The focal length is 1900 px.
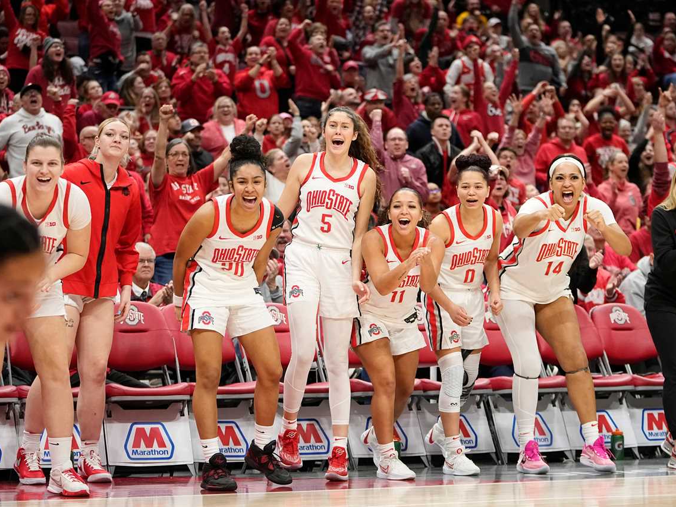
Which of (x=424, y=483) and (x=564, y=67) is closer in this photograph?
(x=424, y=483)

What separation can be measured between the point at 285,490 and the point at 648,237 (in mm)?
9591

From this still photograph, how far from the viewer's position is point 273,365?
12.1m

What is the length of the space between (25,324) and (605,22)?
1111 inches

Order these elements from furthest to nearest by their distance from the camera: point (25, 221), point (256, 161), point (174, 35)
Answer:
point (174, 35) > point (256, 161) > point (25, 221)

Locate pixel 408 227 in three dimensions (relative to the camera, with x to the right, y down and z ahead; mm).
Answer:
(487, -177, 13177)

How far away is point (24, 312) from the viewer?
4.29m

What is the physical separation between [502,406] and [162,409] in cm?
316

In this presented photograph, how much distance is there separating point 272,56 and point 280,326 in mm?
11278

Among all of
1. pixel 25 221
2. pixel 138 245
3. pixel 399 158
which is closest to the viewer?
pixel 25 221

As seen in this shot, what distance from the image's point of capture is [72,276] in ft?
39.2

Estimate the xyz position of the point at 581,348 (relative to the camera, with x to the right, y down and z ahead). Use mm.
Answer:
(1769, 692, 13810)

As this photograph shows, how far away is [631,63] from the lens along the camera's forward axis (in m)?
32.8

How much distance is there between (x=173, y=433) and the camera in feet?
44.4

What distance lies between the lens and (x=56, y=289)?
1115 cm

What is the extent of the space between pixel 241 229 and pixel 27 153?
166 cm

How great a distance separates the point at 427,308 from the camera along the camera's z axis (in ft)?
45.8

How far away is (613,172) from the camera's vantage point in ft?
76.1

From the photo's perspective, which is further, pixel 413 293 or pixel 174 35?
pixel 174 35

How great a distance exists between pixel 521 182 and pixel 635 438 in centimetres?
682

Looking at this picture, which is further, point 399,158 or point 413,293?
point 399,158

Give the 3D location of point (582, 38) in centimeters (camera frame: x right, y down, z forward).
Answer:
(466, -409, 3616)

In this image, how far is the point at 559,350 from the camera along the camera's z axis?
544 inches
